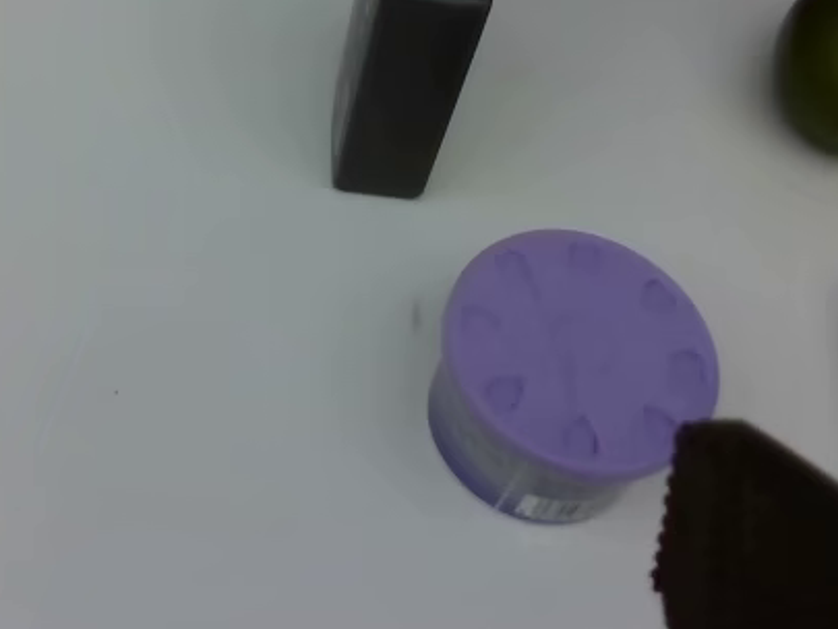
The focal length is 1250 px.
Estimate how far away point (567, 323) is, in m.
0.354
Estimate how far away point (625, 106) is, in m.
0.477
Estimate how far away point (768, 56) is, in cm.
49.8
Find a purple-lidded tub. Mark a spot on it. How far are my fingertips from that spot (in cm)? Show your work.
Where the fingertips would meet: pixel (275, 467), depth ~ 12.4 cm
Purple-lidded tub: pixel (576, 350), depth ~ 35.0 cm
Ahead = object depth - fingertip depth = 35.0 - 12.4 = 22.6 cm
Right of the fingertips ~ 9.0 cm
Down from the fingertips ~ 2.2 cm
Total distance = sqrt(ahead**2 + right**2 + down**2) = sqrt(22.6**2 + 9.0**2 + 2.2**2) = 24.4 cm
